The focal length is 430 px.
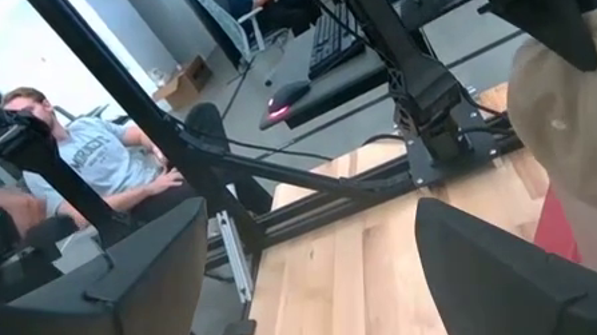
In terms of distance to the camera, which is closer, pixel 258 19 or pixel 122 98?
pixel 122 98

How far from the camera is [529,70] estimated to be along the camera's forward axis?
1.080ft

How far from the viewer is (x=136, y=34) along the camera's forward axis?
527.7cm

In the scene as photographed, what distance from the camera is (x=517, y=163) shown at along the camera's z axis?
61.3 cm

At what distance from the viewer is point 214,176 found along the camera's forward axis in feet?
2.35

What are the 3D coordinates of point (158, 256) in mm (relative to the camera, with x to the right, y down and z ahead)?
(-23, 15, 71)

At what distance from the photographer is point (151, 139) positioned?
2.174 feet

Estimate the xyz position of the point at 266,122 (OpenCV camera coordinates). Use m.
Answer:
(-0.082, -0.115, 1.087)

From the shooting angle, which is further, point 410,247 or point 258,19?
point 258,19

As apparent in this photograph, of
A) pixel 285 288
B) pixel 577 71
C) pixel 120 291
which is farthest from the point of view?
pixel 285 288

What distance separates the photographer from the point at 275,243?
79.0 cm

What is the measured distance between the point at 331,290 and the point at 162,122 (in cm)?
35.5

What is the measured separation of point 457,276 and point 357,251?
0.58 meters

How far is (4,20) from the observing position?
422.0 centimetres

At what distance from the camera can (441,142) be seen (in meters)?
0.64

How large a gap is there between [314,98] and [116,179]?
1.42 meters

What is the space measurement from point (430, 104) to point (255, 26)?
4030 mm

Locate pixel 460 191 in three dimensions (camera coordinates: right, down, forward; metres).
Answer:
(0.229, 0.033, 0.632)

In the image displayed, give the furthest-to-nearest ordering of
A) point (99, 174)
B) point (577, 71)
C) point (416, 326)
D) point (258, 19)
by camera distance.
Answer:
point (258, 19) > point (99, 174) > point (416, 326) > point (577, 71)

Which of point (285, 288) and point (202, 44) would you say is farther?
point (202, 44)

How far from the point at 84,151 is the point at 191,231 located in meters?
2.27

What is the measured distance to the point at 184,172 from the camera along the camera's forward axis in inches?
27.59

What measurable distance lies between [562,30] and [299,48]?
1.14 metres
